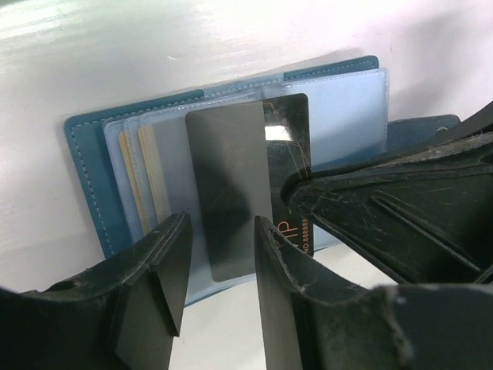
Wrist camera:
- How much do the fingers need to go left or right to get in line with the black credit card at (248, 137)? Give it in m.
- Right: 0.012 meters
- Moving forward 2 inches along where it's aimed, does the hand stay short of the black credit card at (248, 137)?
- No
